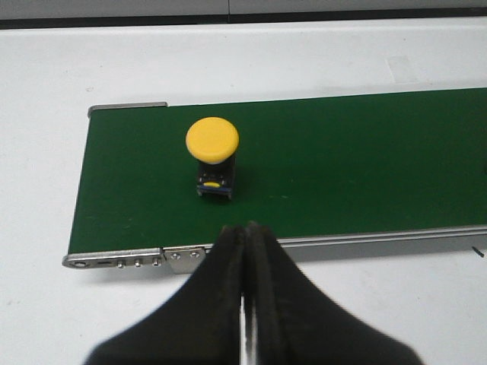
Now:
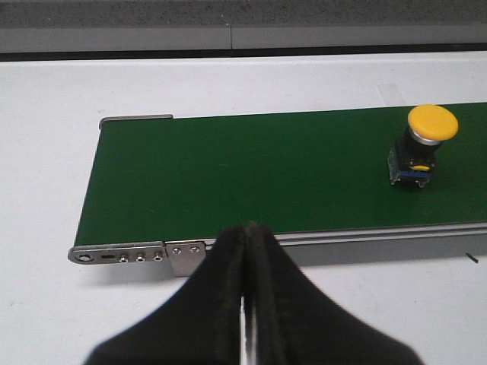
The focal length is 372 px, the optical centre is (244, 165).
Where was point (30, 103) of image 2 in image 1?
[12, 79]
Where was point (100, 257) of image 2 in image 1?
[96, 263]
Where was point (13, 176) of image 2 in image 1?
[0, 165]
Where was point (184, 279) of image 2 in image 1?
[184, 277]
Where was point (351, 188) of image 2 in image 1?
[359, 186]
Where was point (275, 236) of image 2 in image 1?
[278, 240]
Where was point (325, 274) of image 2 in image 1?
[327, 270]
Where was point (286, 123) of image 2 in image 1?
[290, 111]
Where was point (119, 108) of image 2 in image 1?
[108, 85]
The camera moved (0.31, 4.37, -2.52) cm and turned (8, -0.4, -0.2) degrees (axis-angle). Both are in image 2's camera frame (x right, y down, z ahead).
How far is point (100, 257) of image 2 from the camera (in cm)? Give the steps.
In image 1: (96, 263)
Lens distortion: small
With the camera's turn undone = (96, 263) rotated by (-8, 0.4, 0.2) degrees = (91, 320)
Parallax in y = 320 - 257 = 63 px
Pixels from centre = 320 - 165 = 155 px
Depth = (focal length × move down - pixels from centre × move ahead) / parallax = (372 × 4.37 - 155 × (-2.52)) / 63 = (1625.64 - (-390.6)) / 63 = 2016.24 / 63 = 32.0 cm
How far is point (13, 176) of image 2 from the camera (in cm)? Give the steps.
In image 1: (0, 165)
Lens distortion: small
With the camera's turn undone = (0, 165) rotated by (-8, 0.4, 0.2) degrees = (1, 216)
Parallax in y = 216 - 176 = 40 px
Pixels from centre = 216 - 165 = 51 px
Depth = (focal length × move down - pixels from centre × move ahead) / parallax = (372 × 4.37 - 51 × (-2.52)) / 40 = (1625.64 - (-128.52)) / 40 = 1754.16 / 40 = 43.9 cm
